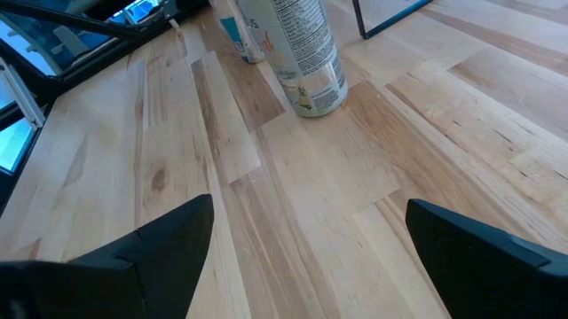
nearest pick (the point at (40, 184), the point at (472, 67)): the point at (472, 67)
true distance the point at (424, 177) to the point at (497, 81): 10.2 cm
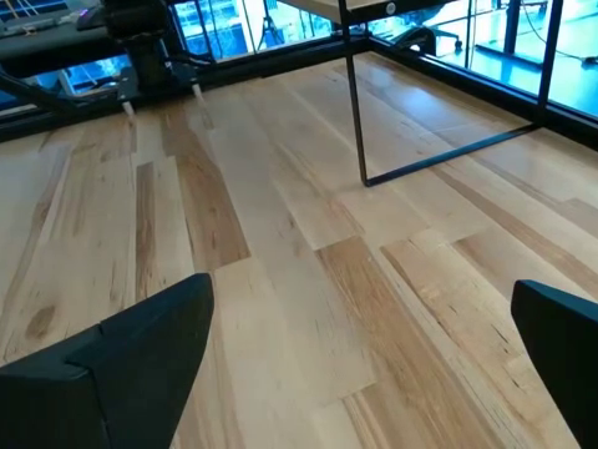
nearest pick (the point at (71, 319), the point at (420, 307)): the point at (420, 307)
true distance the point at (71, 319) to the point at (106, 155): 29.1 cm
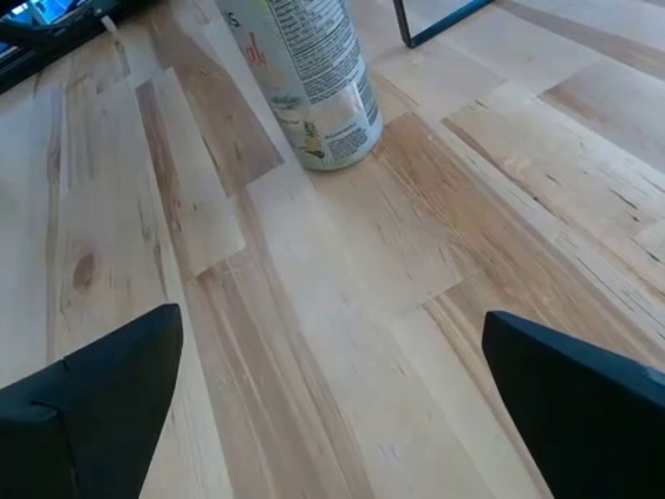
nearest pick (the point at (176, 203), the point at (358, 257)): the point at (358, 257)
true distance the point at (176, 203) to the point at (166, 379): 23.2 cm
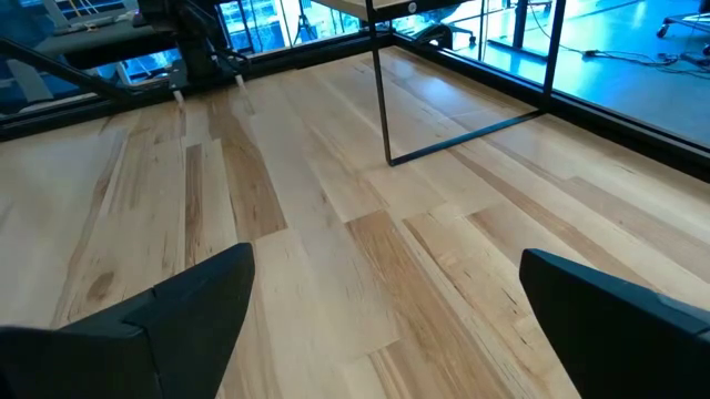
nearest pick (the point at (591, 54), the point at (388, 275)): the point at (388, 275)
true distance the point at (388, 275) to the point at (345, 210): 8.7 cm
